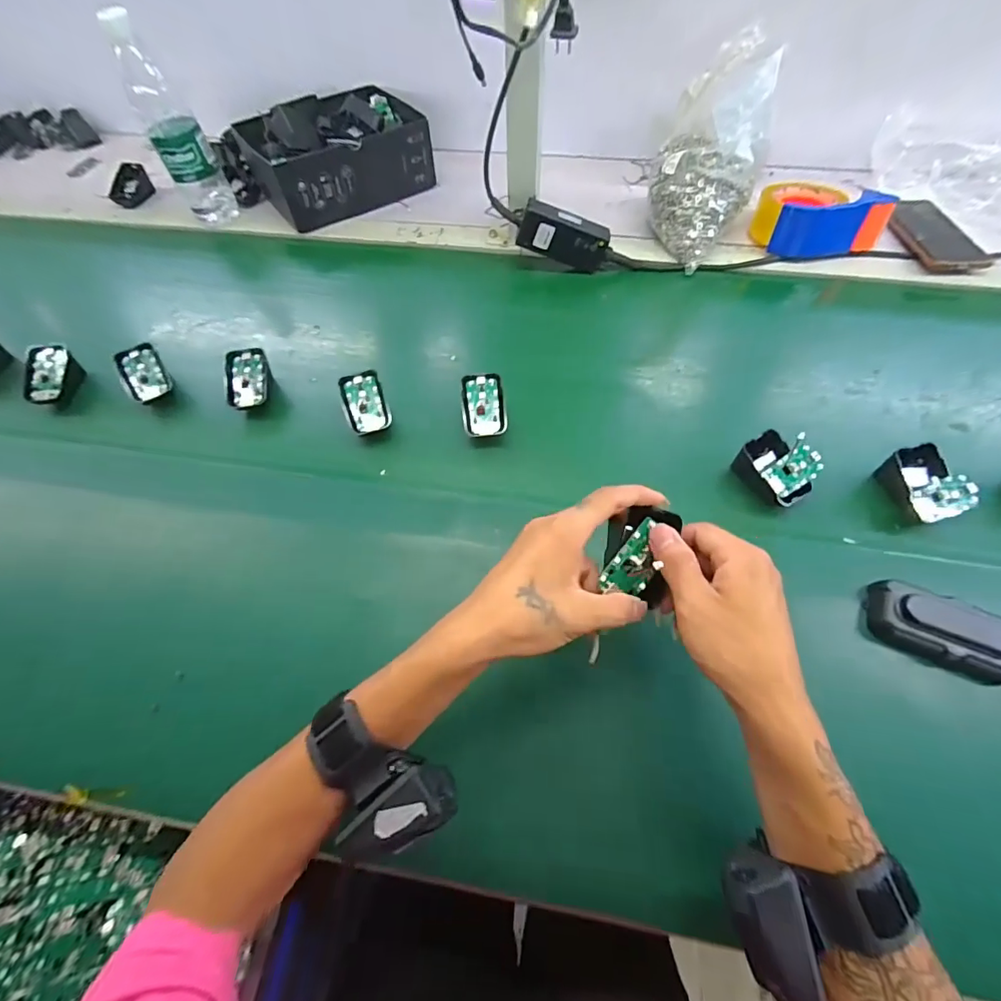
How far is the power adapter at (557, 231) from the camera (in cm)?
60.4
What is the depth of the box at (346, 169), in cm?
71.6
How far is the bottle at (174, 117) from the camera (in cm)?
63.9
